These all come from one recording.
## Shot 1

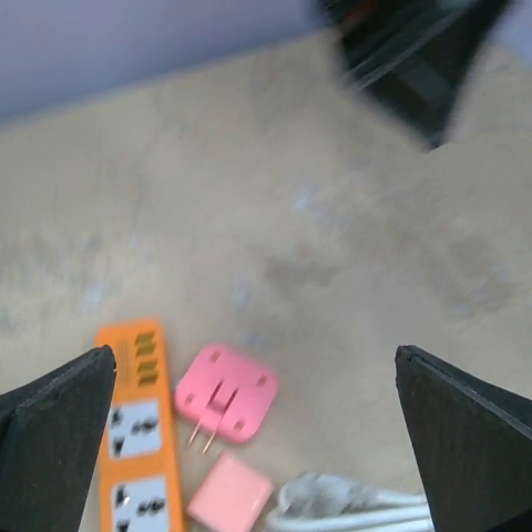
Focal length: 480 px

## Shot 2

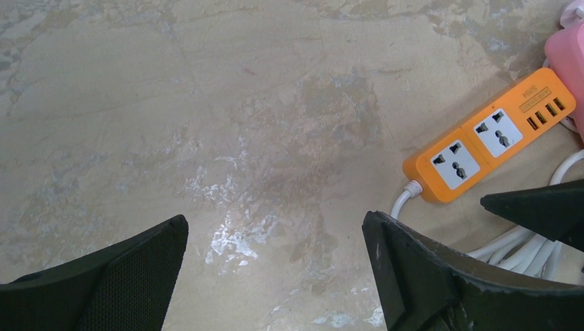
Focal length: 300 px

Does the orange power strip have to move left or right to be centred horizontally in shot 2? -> Left.
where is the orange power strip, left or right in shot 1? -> Left.
